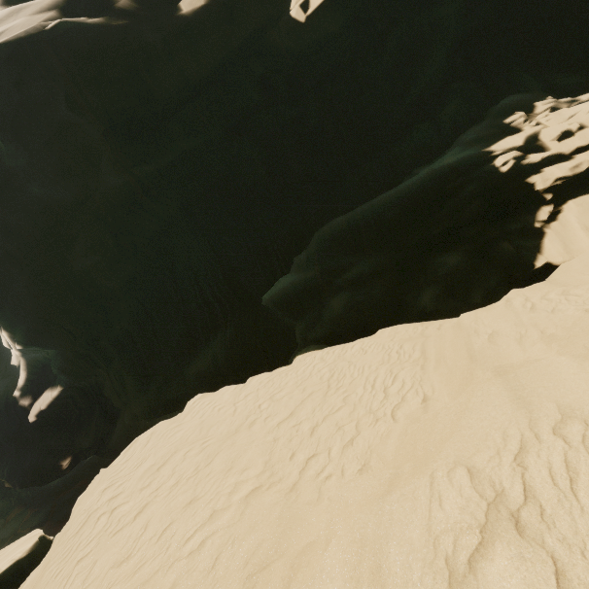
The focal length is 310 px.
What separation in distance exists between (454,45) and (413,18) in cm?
317

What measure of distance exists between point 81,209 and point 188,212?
8.62 m

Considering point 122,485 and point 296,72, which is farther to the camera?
point 296,72

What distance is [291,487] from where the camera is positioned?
6071 mm

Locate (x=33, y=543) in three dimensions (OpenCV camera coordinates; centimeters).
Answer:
(-1352, 1295, 1617)

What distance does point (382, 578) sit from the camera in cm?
214

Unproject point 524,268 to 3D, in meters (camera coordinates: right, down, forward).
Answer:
(9.06, -1.00, 12.12)

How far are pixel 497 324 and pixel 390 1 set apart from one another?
20531 millimetres

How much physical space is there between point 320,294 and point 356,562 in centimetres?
1530

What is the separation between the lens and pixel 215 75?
21.8 meters

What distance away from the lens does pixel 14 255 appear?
1052 inches

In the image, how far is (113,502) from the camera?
8067 millimetres

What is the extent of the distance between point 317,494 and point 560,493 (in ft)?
14.8

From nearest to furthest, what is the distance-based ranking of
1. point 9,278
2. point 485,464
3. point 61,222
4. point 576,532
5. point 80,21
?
point 576,532, point 485,464, point 80,21, point 61,222, point 9,278

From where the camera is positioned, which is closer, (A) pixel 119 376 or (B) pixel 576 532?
(B) pixel 576 532

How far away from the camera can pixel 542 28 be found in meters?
16.9

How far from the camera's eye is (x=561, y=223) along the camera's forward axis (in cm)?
1192

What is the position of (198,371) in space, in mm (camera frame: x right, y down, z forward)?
(-7231, 5879, 23590)

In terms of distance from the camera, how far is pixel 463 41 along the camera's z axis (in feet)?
60.5

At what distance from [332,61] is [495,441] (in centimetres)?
2329

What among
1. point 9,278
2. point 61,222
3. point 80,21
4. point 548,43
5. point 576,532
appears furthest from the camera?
point 9,278

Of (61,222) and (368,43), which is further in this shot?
(61,222)

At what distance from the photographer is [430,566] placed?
2.01 m
